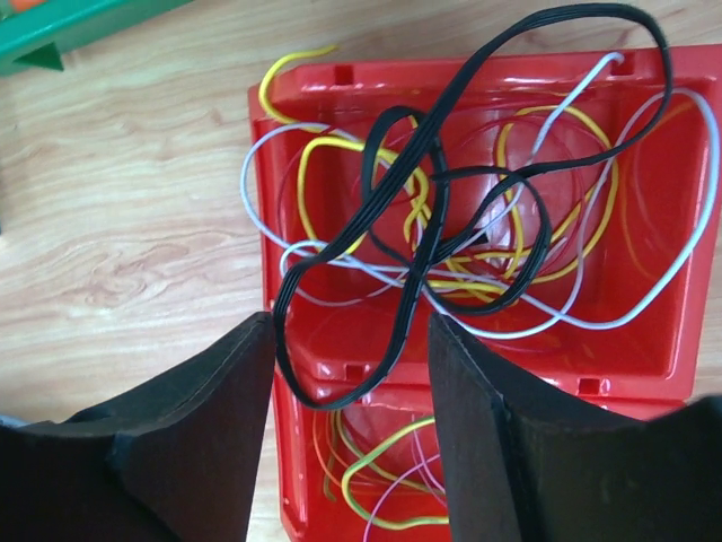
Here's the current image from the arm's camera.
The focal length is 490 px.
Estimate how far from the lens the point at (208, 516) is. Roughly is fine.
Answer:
8 centimeters
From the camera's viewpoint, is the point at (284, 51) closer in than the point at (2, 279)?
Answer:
yes
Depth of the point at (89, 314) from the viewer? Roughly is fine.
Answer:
30 centimeters
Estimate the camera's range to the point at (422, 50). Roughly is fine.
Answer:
23 centimeters
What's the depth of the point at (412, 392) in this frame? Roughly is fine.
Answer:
19 centimeters
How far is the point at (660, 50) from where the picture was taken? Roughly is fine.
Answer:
15 centimeters
